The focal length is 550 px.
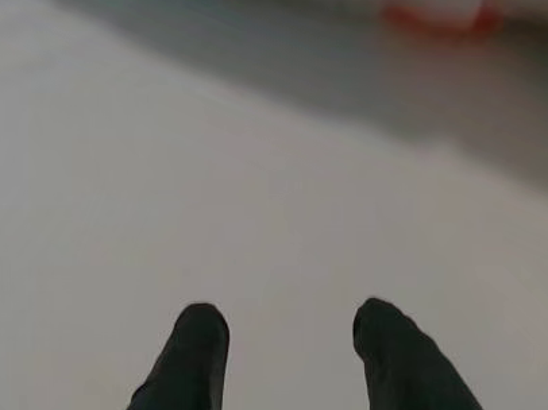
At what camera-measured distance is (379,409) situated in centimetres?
8.5

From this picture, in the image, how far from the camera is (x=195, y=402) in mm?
70

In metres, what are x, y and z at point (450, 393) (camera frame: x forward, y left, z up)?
(0.073, -0.024, -0.025)

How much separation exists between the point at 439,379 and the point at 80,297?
0.23 m

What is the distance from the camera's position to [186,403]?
0.07 m

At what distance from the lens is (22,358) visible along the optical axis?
0.26 meters

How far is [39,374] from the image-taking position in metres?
0.25

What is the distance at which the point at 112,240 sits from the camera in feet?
0.92

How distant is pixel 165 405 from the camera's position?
6.9 cm

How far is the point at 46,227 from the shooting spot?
0.953 ft

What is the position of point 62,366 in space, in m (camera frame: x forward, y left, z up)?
(0.250, 0.100, -0.077)

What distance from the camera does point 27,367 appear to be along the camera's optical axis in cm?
25.2

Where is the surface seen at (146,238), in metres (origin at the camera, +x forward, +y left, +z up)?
(0.279, 0.066, -0.017)
